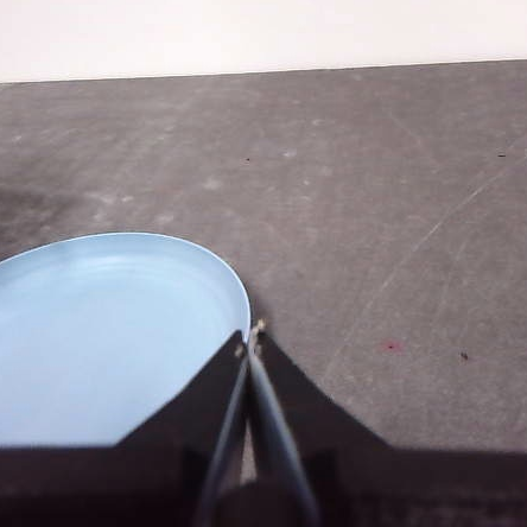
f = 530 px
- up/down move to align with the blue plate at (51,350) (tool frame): 0.101 metres down.
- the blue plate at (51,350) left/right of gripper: Left.
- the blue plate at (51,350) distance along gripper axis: 0.153 metres.
